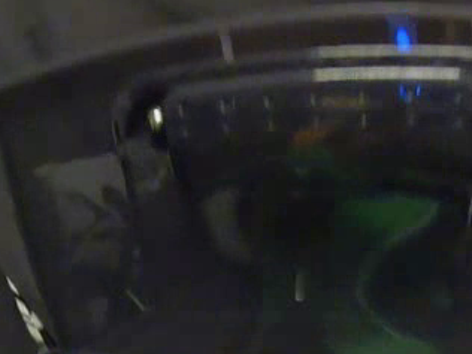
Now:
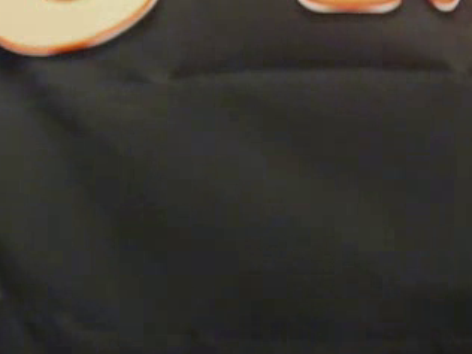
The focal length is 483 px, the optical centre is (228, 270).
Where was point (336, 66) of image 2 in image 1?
out of view
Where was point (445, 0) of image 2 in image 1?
out of view
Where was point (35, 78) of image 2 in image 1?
out of view
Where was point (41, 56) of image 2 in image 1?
out of view
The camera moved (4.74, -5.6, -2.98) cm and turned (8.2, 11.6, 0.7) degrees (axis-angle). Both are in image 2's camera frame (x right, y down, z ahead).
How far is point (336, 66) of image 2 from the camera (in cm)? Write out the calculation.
Match in image 1: out of view, so can't triangulate
Estimated depth ≈ 49.5 cm
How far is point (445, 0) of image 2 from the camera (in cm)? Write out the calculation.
Match in image 1: out of view, so can't triangulate
Estimated depth ≈ 43.3 cm
